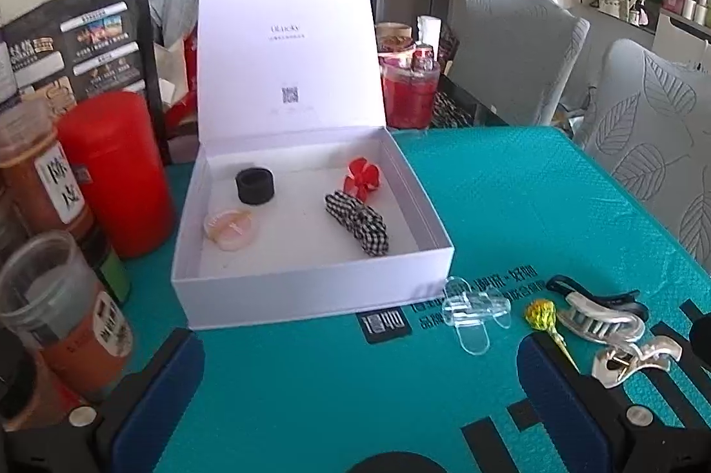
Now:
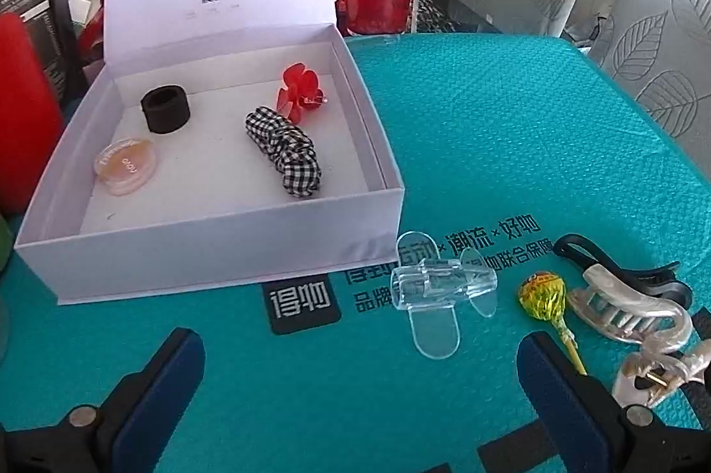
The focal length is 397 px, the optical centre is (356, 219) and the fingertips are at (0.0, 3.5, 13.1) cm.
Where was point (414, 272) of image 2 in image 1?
[460, 301]
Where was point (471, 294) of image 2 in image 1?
[495, 315]
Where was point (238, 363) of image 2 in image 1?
[346, 363]
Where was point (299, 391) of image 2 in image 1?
[390, 378]
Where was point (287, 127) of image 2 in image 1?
[362, 206]
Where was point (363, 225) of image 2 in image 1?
[423, 274]
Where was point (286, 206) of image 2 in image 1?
[368, 262]
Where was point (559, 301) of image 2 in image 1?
[551, 316]
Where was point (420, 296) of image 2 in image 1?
[463, 317]
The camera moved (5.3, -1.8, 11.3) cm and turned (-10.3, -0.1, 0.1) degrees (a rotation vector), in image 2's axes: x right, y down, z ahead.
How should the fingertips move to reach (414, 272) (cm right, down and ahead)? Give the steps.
In image 1: (460, 301)
Lens distortion: too large to triangulate
Depth by eye ≈ 19.7 cm
Right of the camera = (x - centre x) * depth / focal length = (414 - 356) * 19.7 / 397 = 2.9 cm
Down from the camera = (y - centre y) * depth / focal length = (272 - 219) * 19.7 / 397 = 2.6 cm
From the fingertips = (right, down, depth) - fingertips = (2.9, 2.6, 19.7) - (0.0, 3.5, 13.1) = (2.9, -0.9, 6.6) cm
If I closed now, would that point be between the fingertips? no
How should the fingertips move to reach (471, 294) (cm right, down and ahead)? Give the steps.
In image 1: (495, 315)
Lens distortion: too large to triangulate
Depth by eye ≈ 20.2 cm
Right of the camera ≈ 6.1 cm
Down from the camera ≈ 4.0 cm
From the fingertips = (right, down, depth) - fingertips = (6.1, 4.0, 20.2) - (0.0, 3.5, 13.1) = (6.1, 0.5, 7.1) cm
If I closed now, would that point be between the fingertips? no
